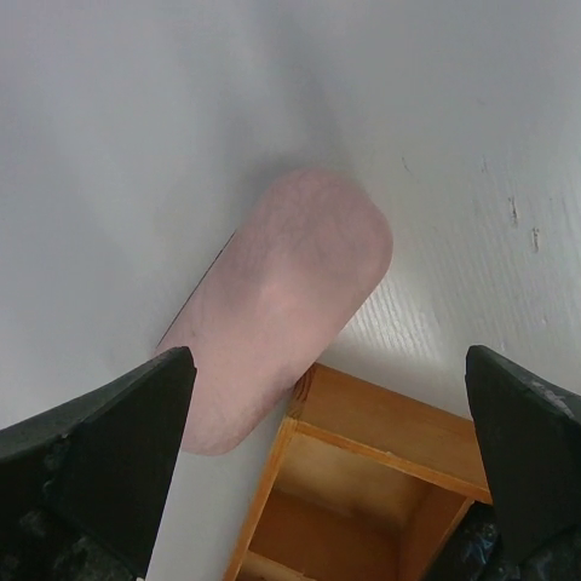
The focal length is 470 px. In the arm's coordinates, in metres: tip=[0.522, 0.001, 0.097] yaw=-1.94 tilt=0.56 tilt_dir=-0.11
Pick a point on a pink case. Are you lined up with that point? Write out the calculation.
Pink case: at (293, 275)
Spot straight below the gripper: (345, 299)
Offset right in the image ~ -0.020 m
Offset up in the image ~ 0.010 m
Image right, in the arm's axes = (cos(yaw), sin(yaw)) = (cos(-1.94), sin(-1.94)) = (-0.361, -0.933)
Image up, in the arm's axes = (-sin(yaw), cos(yaw)) = (0.933, -0.361)
Move = offset right * image right + offset up * image up = -0.020 * (-0.361, -0.933) + 0.010 * (0.933, -0.361) = (0.017, 0.015) m
New position = tip + move = (0.522, 0.001) + (0.017, 0.015) = (0.539, 0.016) m
Length of the move = sqrt(0.017**2 + 0.015**2) = 0.023 m
Lined up (within 0.02 m)? 0.023 >= 0.02, so no
